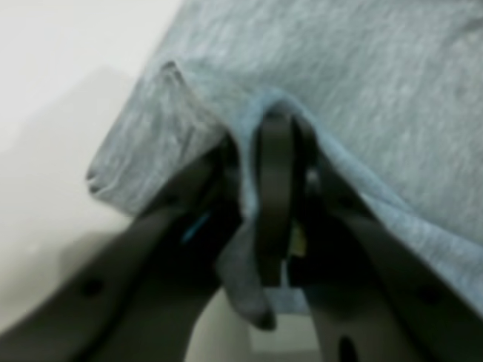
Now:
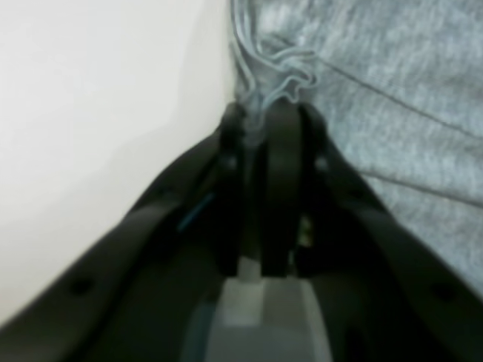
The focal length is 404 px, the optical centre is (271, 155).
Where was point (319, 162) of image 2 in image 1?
on the gripper
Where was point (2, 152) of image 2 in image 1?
out of view
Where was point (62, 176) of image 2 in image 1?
out of view
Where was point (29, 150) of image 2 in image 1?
out of view
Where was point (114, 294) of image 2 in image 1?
on the gripper
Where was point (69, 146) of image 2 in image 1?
out of view
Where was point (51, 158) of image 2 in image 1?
out of view
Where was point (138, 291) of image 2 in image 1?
on the gripper
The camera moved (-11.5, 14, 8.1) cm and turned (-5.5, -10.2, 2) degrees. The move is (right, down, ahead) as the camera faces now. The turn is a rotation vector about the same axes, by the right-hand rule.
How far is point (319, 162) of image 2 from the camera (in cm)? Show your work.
In image 1: it moves with the camera, so can't triangulate
Estimated depth ≈ 9.6 cm
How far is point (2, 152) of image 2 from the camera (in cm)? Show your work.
In image 1: out of view, so can't triangulate
Estimated depth ≈ 12.5 cm
